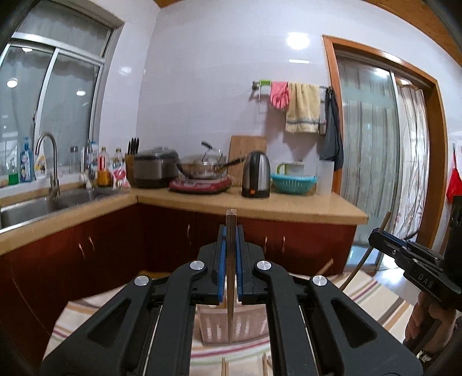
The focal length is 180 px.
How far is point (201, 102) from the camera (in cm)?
128.5
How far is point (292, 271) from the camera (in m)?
0.715
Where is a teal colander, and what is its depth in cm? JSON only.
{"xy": [293, 182], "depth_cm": 93.2}
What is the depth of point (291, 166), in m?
1.008
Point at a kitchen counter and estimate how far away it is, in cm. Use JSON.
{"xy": [260, 202], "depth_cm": 80.1}
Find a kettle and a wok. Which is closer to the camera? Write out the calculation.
Kettle: at (256, 178), depth ≈ 84.7 cm
Wok: at (206, 168), depth ≈ 96.5 cm
Depths: 84.7 < 96.5
Answer: kettle
